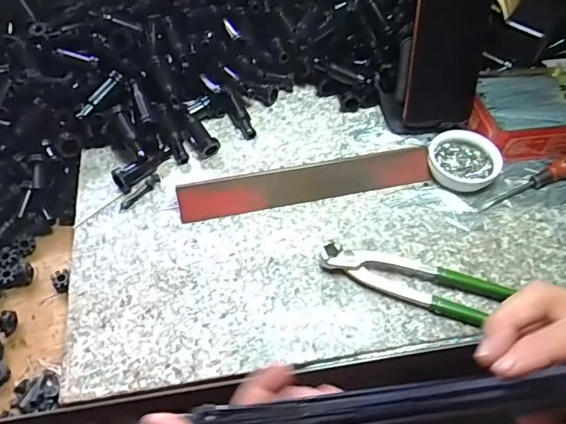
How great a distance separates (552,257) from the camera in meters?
0.466

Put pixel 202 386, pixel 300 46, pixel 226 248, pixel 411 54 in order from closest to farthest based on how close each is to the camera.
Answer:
pixel 202 386, pixel 226 248, pixel 411 54, pixel 300 46

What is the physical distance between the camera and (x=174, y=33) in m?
0.563

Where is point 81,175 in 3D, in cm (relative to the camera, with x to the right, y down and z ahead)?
(-21.1, -3.8, 51.2)

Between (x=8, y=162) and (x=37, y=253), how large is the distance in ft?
0.333

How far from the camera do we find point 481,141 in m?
0.522

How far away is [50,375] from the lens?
0.408 meters

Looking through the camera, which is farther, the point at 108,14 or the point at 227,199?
the point at 108,14

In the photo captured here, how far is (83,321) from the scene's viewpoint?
0.412 metres

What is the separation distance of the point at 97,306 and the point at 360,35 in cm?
44.9

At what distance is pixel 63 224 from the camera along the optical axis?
1.640 ft

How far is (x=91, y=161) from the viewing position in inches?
20.65

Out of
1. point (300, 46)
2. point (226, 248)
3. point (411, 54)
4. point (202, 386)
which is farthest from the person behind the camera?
point (300, 46)

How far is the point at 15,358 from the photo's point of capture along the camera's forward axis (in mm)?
416

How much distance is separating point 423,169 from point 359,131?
8.9 centimetres

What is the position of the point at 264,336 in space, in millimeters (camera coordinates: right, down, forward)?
(-15, 105, 409)

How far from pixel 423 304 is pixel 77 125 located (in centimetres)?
39.2

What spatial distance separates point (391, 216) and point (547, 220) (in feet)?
0.521

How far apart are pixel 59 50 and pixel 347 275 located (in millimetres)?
398

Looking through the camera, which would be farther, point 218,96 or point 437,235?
point 218,96

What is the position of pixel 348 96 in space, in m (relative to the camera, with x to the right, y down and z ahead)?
(0.076, -0.136, 0.572)

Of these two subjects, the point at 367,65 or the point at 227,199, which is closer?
the point at 227,199

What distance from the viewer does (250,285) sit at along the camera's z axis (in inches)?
17.24
